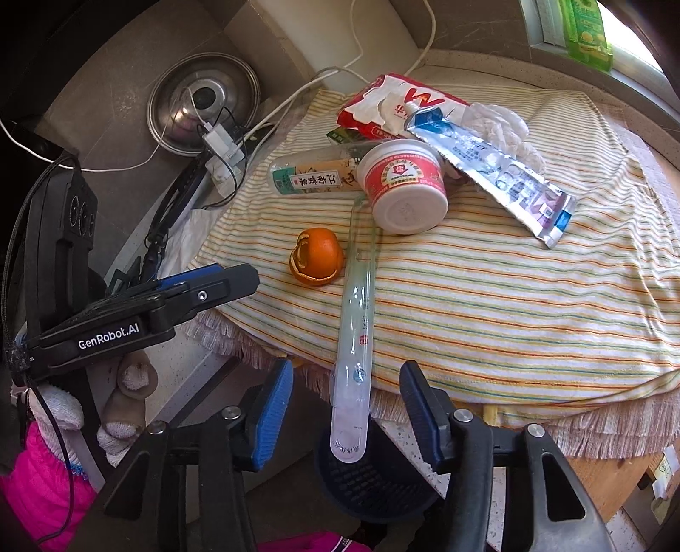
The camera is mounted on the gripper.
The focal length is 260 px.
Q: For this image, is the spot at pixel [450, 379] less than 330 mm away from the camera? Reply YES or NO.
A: YES
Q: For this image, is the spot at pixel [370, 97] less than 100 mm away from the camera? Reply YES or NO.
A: NO
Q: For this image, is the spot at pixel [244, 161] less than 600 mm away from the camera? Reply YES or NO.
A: YES
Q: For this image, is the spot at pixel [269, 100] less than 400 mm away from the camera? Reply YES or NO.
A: NO
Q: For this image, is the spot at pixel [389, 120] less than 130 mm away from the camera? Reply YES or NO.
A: NO
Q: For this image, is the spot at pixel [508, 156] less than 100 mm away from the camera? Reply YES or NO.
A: NO
